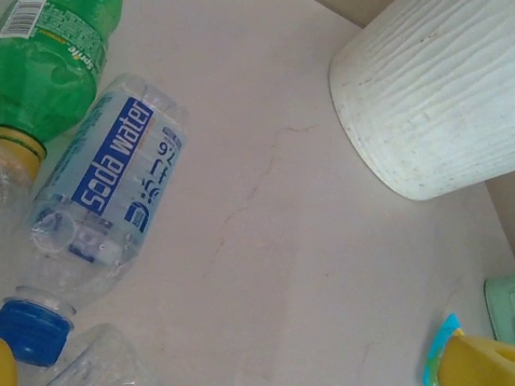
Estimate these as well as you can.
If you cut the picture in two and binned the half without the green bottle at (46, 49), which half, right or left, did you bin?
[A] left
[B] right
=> [B]
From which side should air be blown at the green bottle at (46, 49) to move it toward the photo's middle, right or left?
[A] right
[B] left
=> [B]
